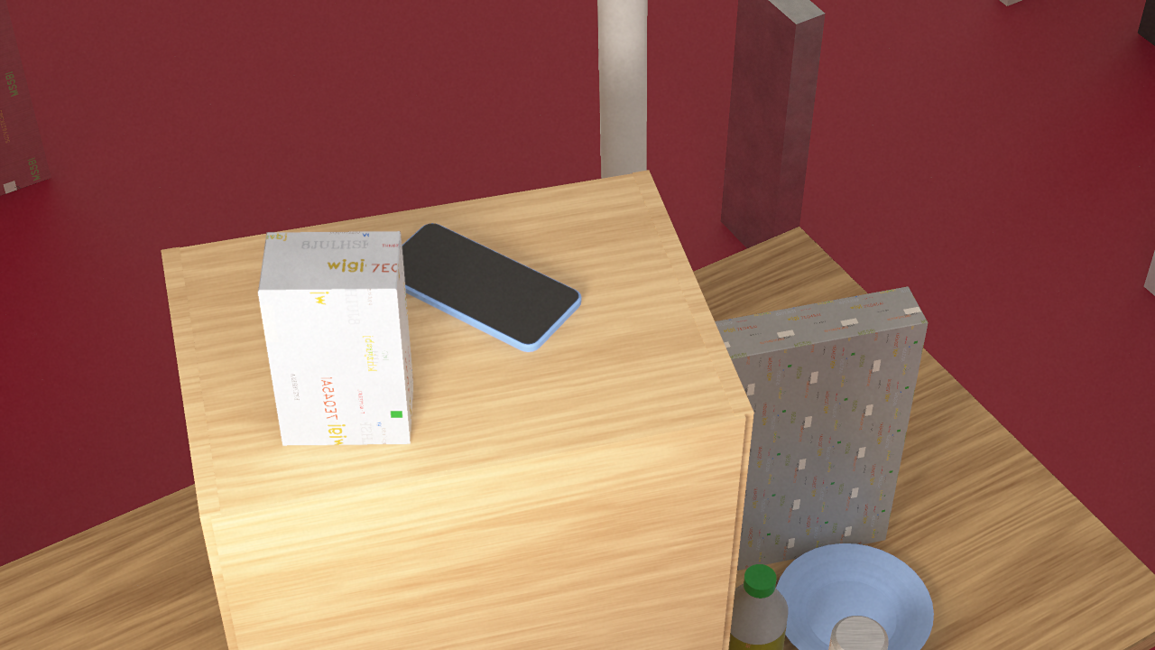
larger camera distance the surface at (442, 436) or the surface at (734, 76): The surface at (734, 76).
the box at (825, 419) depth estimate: 181 cm.
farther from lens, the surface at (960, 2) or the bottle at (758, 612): The surface at (960, 2).
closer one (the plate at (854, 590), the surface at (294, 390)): The surface at (294, 390).
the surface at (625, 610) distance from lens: 155 cm.
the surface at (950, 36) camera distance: 408 cm.
